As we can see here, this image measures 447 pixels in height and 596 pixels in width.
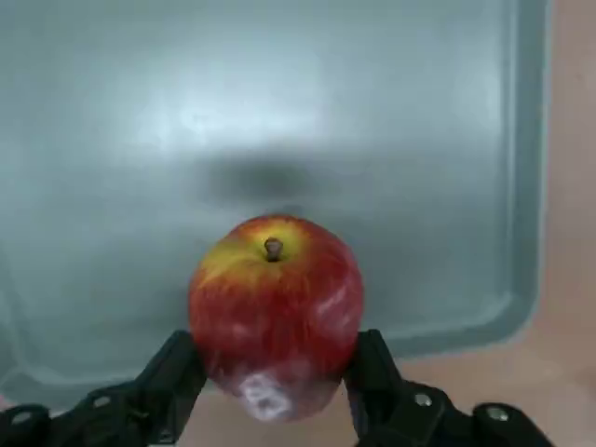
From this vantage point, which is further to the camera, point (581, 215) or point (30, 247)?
point (581, 215)

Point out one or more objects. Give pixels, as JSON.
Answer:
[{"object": "red apple", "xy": [275, 311]}]

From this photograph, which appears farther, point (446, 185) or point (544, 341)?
point (544, 341)

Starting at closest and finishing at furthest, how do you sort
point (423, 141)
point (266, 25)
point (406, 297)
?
point (266, 25), point (423, 141), point (406, 297)

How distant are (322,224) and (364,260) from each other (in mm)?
37

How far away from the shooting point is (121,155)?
205 millimetres

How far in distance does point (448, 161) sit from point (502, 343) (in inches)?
5.46

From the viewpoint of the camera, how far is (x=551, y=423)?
0.28 m

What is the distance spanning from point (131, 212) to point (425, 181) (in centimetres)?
18.0

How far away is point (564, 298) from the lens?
0.26 metres

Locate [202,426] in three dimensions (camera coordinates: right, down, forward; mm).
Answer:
(-69, 139, 250)

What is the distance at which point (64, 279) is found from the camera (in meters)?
0.22

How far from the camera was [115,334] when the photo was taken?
0.23 meters

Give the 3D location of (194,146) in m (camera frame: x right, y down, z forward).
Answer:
(-0.062, -0.047, 0.208)

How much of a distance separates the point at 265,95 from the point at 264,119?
1.3cm

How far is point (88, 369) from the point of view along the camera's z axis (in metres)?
0.23

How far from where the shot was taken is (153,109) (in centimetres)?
20.2

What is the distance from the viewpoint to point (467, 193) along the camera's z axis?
0.758 feet
